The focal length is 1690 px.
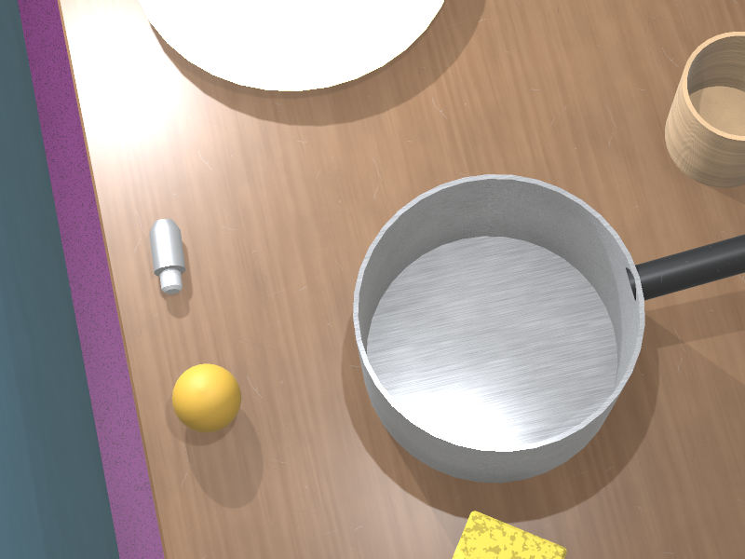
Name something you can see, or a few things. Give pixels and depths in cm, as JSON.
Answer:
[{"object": "pot", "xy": [507, 322], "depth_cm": 107.6}]

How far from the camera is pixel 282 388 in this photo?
1.07 meters

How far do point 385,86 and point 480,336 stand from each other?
18.8cm

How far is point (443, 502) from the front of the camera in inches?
41.07

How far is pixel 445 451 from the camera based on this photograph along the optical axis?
98.6 cm

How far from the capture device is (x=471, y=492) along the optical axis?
41.14 inches

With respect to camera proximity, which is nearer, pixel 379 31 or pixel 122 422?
pixel 379 31

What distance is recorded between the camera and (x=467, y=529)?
39.74 inches

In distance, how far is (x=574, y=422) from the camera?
1.05 metres

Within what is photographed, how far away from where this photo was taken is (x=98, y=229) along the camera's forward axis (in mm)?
2066

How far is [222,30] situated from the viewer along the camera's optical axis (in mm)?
1144

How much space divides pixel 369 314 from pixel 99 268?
1.04 meters

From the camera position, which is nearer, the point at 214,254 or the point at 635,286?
the point at 635,286

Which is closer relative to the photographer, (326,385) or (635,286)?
(635,286)

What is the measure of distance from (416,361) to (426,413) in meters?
0.03

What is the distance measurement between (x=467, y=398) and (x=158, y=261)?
0.21m

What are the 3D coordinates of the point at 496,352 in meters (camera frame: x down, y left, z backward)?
(0.046, -0.079, -1.070)

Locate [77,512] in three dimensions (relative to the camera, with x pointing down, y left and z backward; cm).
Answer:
(23.4, 29.6, -169.4)
